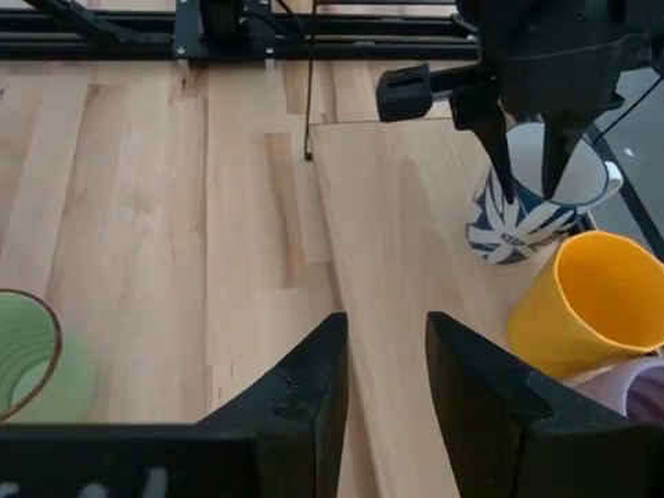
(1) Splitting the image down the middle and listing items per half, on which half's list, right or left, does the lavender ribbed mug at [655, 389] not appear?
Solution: left
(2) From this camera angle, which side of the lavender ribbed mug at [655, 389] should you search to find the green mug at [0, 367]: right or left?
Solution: left
